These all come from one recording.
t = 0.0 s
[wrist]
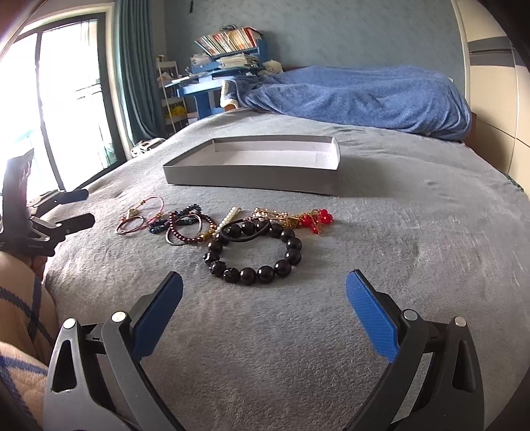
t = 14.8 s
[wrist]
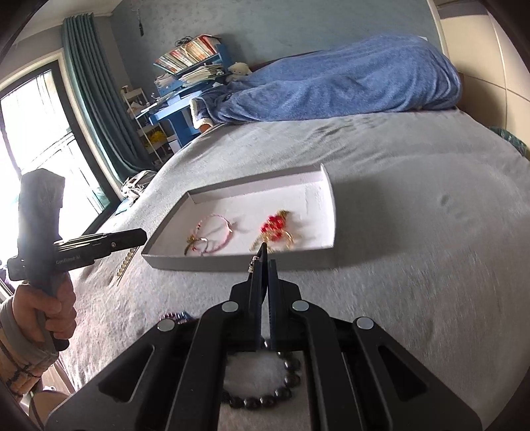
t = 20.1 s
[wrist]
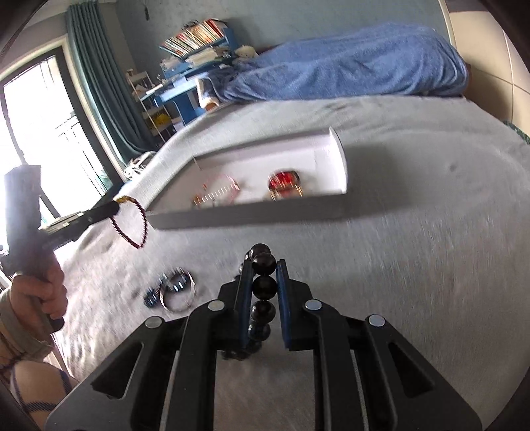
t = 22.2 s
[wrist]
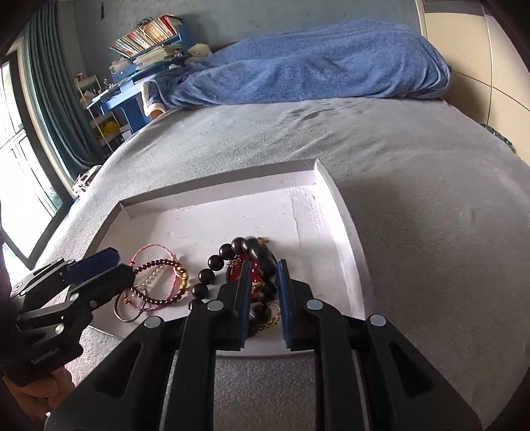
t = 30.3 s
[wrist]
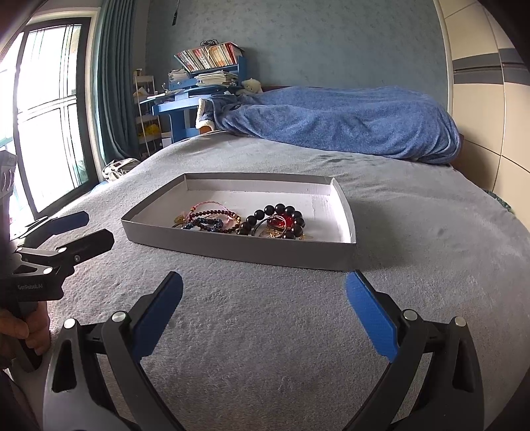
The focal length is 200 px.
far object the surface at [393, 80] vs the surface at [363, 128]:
the surface at [393, 80]
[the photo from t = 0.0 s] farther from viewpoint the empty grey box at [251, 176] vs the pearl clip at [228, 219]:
the empty grey box
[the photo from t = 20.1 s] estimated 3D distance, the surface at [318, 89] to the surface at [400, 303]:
90.5 cm
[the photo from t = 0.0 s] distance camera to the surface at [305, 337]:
11.3 cm
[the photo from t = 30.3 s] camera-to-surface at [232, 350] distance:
12.8 cm
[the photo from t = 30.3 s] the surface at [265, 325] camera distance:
14.9 cm
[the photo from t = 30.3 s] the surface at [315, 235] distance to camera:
25.3 cm
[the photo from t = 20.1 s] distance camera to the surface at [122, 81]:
135.4 cm
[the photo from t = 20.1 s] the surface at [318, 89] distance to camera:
75.1 cm
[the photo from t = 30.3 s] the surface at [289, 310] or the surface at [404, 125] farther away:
the surface at [404, 125]
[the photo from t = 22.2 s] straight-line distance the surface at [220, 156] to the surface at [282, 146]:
11.6 cm
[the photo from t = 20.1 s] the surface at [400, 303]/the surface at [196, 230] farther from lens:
the surface at [196, 230]
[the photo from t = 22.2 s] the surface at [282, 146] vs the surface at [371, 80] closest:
the surface at [282, 146]
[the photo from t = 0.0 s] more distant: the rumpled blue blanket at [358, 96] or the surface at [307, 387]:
the rumpled blue blanket at [358, 96]
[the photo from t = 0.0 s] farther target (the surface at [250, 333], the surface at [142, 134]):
the surface at [142, 134]
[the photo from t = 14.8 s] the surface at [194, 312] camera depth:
22.3 cm
